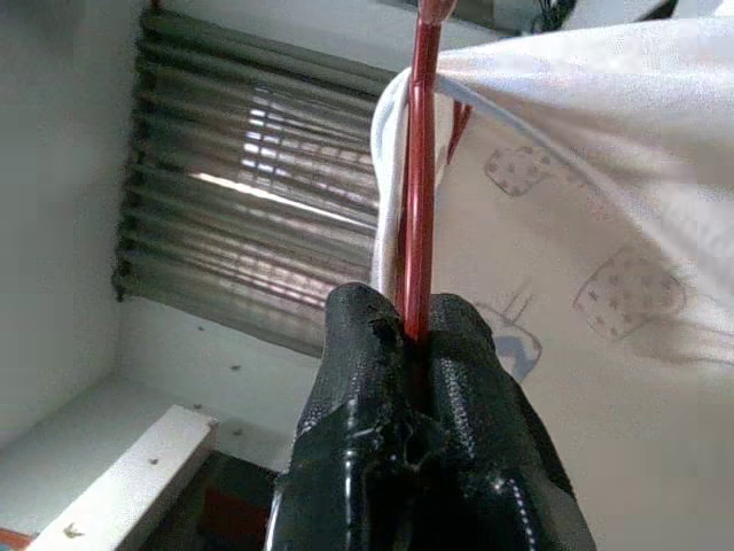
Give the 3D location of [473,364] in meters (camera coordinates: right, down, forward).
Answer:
(0.016, 0.014, 0.068)

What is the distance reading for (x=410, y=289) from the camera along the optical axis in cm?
8.1

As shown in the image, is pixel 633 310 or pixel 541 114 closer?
pixel 541 114

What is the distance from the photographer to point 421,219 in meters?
0.085

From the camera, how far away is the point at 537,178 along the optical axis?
0.556 feet

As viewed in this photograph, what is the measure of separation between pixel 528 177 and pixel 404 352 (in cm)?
12.2

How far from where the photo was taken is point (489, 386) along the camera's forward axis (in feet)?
0.212

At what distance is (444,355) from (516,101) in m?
0.090

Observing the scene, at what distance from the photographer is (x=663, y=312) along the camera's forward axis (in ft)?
0.620

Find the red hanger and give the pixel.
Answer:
(423, 172)

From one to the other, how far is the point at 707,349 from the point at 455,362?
0.571 ft

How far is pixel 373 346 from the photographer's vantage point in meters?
0.068

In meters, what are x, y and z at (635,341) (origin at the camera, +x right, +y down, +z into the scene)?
(0.111, 0.030, 0.189)

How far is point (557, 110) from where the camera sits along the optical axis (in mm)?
132

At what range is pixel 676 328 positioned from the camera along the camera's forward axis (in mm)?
190
